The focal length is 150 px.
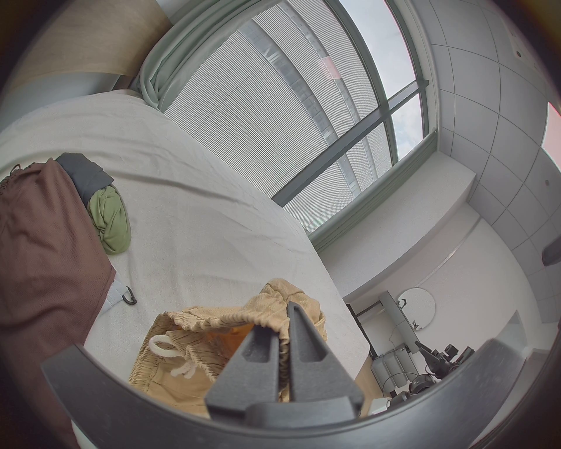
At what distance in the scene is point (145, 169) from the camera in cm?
35.7

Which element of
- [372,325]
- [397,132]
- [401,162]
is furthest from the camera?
[372,325]

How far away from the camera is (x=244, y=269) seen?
0.470 meters

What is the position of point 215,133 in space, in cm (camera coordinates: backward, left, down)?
(-98.9, 48.2, -69.1)

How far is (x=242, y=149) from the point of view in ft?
3.808

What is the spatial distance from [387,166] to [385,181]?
268mm

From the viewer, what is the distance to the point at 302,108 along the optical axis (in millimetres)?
1073

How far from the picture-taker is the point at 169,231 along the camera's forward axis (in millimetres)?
328

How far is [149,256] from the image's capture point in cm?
24.9

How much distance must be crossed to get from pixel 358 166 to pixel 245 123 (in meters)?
1.313

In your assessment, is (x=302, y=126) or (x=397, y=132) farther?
(x=397, y=132)

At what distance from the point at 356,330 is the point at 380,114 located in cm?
201.2

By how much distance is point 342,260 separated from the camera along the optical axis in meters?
2.037

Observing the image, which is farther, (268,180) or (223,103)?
(268,180)

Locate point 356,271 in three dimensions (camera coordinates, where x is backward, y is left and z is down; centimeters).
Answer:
(-185.7, -103.1, 62.5)

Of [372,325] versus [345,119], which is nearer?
[345,119]

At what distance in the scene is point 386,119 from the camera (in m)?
1.275

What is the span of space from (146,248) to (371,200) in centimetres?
224.8

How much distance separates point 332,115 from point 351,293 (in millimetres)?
2118

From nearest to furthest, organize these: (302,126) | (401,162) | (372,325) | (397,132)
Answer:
(302,126), (397,132), (401,162), (372,325)

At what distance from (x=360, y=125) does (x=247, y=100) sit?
116.1 centimetres

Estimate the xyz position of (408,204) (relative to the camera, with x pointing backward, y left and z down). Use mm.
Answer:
(-1729, -1824, -286)

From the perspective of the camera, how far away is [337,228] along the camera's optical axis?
2.001m
